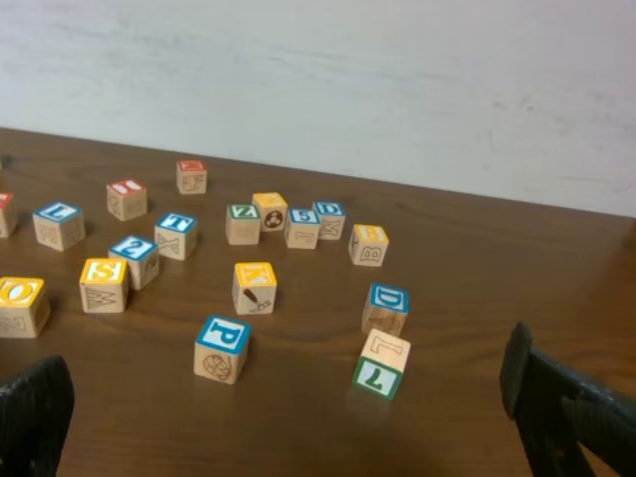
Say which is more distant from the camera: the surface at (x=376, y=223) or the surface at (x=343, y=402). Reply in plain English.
The surface at (x=376, y=223) is more distant.
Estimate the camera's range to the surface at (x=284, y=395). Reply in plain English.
Approximately 28.8 centimeters.
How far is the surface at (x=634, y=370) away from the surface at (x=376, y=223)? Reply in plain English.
It comes to 27.4 centimeters.
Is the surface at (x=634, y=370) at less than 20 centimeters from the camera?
No
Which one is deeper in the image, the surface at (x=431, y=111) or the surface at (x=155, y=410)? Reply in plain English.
The surface at (x=431, y=111) is deeper.
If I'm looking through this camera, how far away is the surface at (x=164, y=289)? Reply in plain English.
Close to 35.1 centimeters.
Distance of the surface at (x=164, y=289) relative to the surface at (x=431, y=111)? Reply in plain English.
Around 42.1 centimeters.
